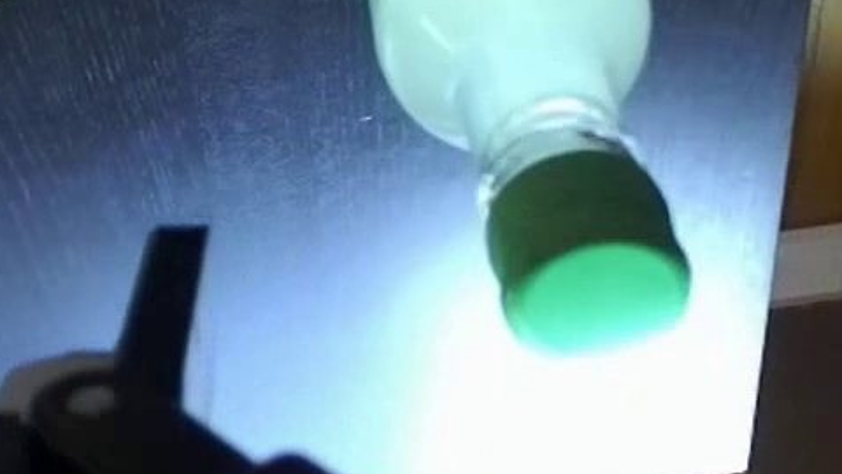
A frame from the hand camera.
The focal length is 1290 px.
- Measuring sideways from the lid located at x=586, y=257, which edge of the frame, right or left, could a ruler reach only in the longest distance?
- Left
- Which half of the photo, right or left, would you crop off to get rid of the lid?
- Right
